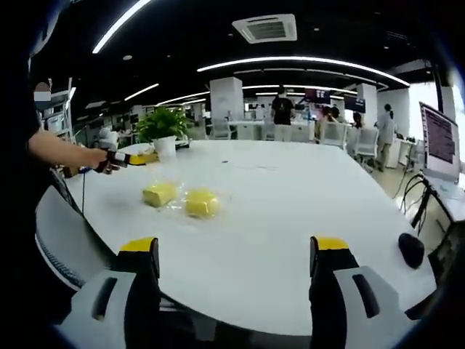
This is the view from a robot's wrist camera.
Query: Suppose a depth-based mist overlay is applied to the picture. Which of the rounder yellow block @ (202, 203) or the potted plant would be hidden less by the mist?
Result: The rounder yellow block
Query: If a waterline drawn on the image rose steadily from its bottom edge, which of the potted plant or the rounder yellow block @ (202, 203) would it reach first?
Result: The rounder yellow block
